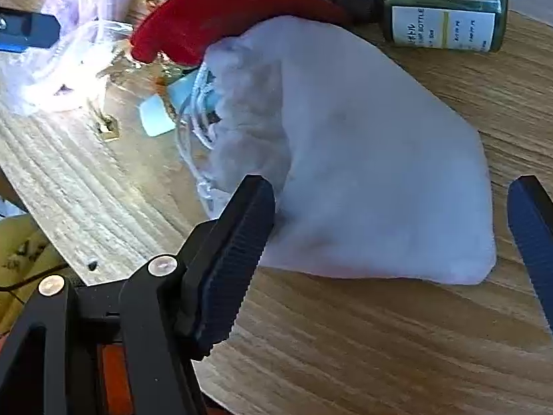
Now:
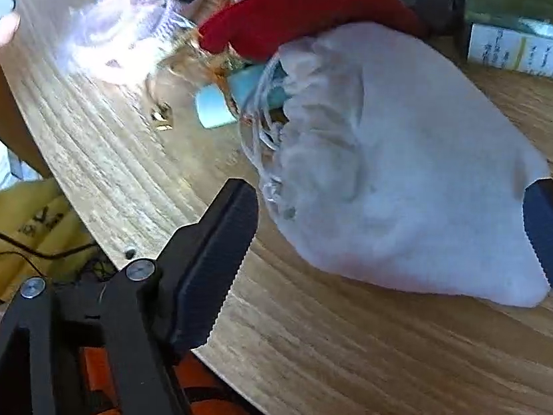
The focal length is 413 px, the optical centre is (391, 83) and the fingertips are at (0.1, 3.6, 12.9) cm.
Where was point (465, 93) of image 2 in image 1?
[391, 75]
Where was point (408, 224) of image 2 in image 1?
[342, 211]
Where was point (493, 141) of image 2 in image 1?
[423, 120]
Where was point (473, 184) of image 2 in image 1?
[406, 165]
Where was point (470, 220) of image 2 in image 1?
[406, 202]
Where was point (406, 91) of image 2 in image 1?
[329, 80]
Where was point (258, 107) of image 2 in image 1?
[195, 111]
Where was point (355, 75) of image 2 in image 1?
[276, 69]
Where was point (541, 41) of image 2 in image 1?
[464, 15]
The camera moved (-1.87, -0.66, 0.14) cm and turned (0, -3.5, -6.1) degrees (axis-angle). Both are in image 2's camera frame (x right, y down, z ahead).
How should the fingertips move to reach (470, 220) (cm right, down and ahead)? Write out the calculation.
In image 1: (406, 202)
Lens distortion: too large to triangulate
Estimated depth ~ 12.3 cm
Right of the camera ~ 2.5 cm
Down from the camera ~ 4.3 cm
From the fingertips = (right, down, depth) - fingertips = (2.5, 4.3, 12.3) - (0.1, 3.6, 12.9) = (2.4, 0.7, -0.6) cm
Is that point where the fingertips would close? maybe
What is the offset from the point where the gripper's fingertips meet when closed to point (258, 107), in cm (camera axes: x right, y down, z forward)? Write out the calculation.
In image 1: (195, 111)
Lens distortion: too large to triangulate
Estimated depth ~ 15.6 cm
Right of the camera ~ -5.2 cm
Down from the camera ~ 1.0 cm
From the fingertips = (right, down, depth) - fingertips = (-5.2, 1.0, 15.6) - (0.1, 3.6, 12.9) = (-5.3, -2.6, 2.7) cm
Is that point where the fingertips would close? no
